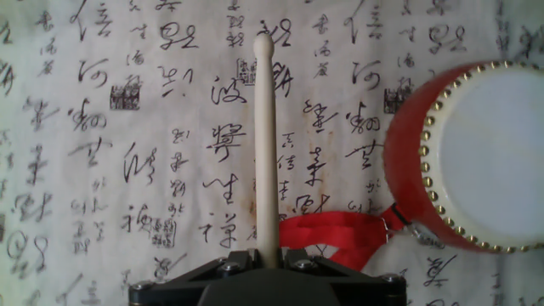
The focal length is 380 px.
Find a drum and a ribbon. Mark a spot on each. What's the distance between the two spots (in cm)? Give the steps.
Drum: pixel (476, 153), depth ≈ 32.5 cm
Ribbon: pixel (341, 234), depth ≈ 41.2 cm
Difference across the image ≈ 13.2 cm
Depth difference = 41.2 - 32.5 = 8.7 cm
Total distance = √(difference across the image² + depth difference²) = √(13.2² + 8.7²) = 15.8 cm
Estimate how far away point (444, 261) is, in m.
0.436
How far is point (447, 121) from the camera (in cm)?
32.7
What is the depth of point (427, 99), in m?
0.347
